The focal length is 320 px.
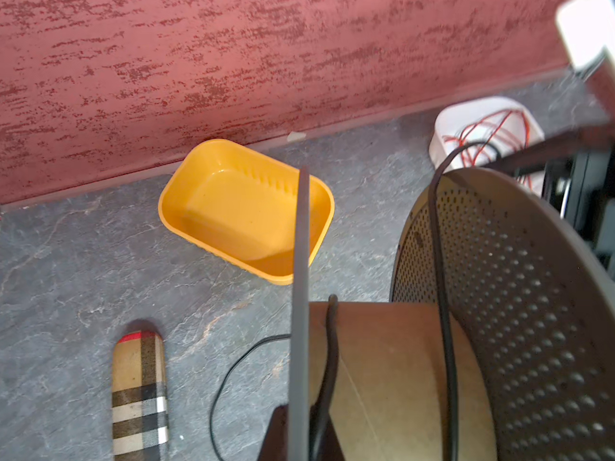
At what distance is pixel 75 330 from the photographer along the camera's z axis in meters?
0.454

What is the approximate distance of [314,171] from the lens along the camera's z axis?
57.1cm

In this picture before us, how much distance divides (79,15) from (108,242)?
29.5 cm

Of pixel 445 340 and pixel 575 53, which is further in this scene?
pixel 575 53

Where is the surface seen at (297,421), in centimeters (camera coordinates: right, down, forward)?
(-0.2, 3.6, 6.3)

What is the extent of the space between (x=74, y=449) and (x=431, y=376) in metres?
0.496

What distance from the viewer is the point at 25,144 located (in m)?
0.472

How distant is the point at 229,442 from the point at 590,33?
48.6 centimetres

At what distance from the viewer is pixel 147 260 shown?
499mm

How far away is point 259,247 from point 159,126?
0.804 feet

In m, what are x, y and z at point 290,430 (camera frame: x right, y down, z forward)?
(-0.003, 0.038, 0.063)

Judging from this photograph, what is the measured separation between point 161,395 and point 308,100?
47.7cm

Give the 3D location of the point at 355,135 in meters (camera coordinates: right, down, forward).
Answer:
(0.087, -0.163, 0.604)

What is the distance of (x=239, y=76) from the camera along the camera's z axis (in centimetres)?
48.2

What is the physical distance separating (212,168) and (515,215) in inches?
20.20

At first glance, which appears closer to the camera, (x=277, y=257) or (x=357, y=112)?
(x=277, y=257)

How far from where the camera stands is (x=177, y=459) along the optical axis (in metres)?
0.395

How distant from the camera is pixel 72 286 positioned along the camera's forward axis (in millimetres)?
480

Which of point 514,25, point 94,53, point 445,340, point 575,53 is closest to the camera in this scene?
point 445,340

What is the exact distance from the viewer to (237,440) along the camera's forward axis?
1.329 ft

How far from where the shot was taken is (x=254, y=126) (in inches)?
22.83

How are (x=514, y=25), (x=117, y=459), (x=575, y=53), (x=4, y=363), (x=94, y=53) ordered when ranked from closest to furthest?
(x=575, y=53)
(x=117, y=459)
(x=94, y=53)
(x=4, y=363)
(x=514, y=25)

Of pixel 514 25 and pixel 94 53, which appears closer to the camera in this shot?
pixel 94 53
